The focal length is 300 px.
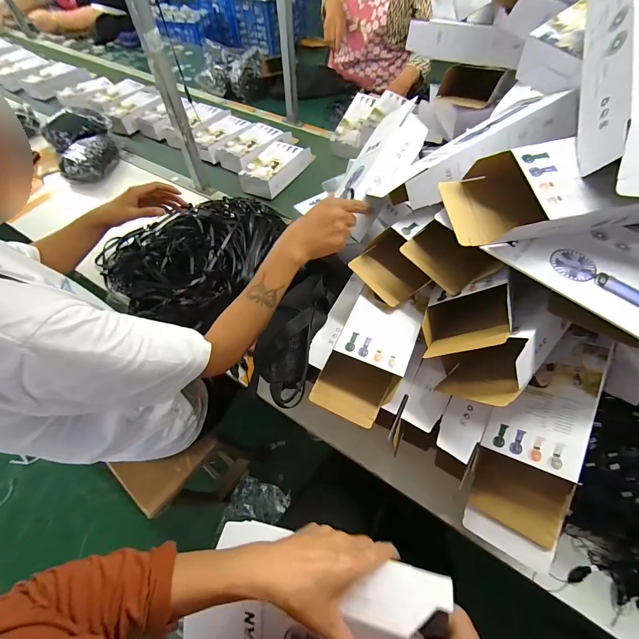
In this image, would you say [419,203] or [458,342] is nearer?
[458,342]

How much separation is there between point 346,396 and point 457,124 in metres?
0.558

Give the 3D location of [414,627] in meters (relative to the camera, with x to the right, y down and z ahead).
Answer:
(0.086, 0.279, 0.274)

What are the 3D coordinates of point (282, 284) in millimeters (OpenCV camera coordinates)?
(-53, -50, 431)

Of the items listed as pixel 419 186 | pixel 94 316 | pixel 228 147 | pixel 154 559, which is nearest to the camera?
pixel 154 559

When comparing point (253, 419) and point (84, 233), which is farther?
point (253, 419)

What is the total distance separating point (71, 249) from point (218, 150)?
1.597 ft

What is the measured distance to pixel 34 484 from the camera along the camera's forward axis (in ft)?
3.391

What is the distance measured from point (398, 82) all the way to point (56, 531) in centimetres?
175.4

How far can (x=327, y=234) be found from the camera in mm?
415

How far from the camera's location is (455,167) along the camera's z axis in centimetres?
38.9

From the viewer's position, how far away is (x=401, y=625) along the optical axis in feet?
0.907

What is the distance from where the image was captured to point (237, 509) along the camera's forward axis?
1.010 m

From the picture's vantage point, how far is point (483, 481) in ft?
1.347

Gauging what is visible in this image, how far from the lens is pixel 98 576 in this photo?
0.836ft

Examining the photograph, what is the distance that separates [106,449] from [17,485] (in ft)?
3.077

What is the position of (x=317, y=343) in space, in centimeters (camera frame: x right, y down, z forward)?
(-0.3, 3.6, 46.4)

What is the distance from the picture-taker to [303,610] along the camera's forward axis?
256 mm

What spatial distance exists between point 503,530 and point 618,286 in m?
0.303

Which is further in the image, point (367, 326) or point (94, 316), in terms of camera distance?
point (367, 326)

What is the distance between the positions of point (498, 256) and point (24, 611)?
0.525 metres

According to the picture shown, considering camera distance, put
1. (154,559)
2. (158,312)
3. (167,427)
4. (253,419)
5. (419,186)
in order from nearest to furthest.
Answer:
1. (154,559)
2. (419,186)
3. (158,312)
4. (167,427)
5. (253,419)

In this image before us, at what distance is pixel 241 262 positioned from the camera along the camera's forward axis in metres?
0.595
